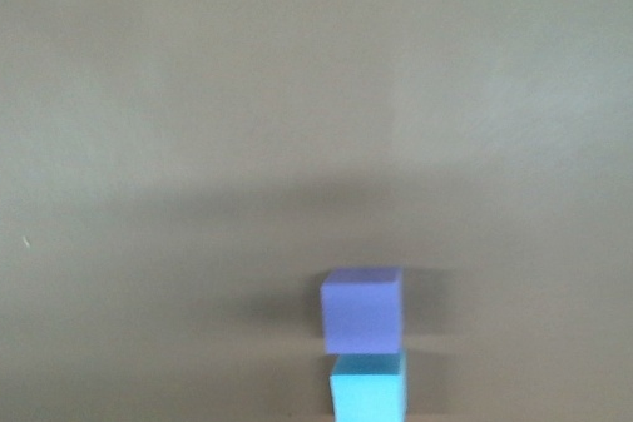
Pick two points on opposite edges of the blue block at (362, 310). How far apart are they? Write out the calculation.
Physical size ≈ 6.2 cm
Opposite edges: (322, 310), (401, 310)
Apparent size = 401 − 322 = 79 px
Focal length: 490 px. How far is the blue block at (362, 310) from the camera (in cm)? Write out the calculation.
Depth = focal length × physical size ÷ apparent size = 490 × 6.2 ÷ 79 = 38.5 cm
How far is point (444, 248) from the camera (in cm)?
41.4
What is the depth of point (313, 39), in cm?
38.1
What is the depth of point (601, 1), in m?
0.35
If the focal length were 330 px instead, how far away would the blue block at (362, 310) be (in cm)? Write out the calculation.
Depth = focal length × physical size ÷ apparent size = 330 × 6.2 ÷ 79 = 25.9 cm
